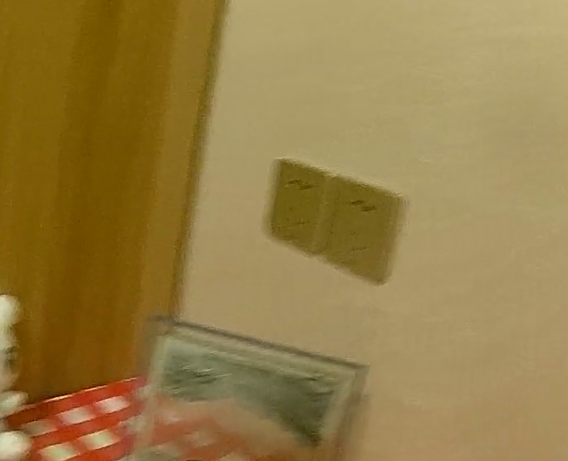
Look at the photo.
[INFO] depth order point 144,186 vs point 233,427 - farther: Point 144,186
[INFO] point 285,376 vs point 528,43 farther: Point 285,376
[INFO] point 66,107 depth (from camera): 62.9 cm
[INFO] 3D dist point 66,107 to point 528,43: 46.0 cm
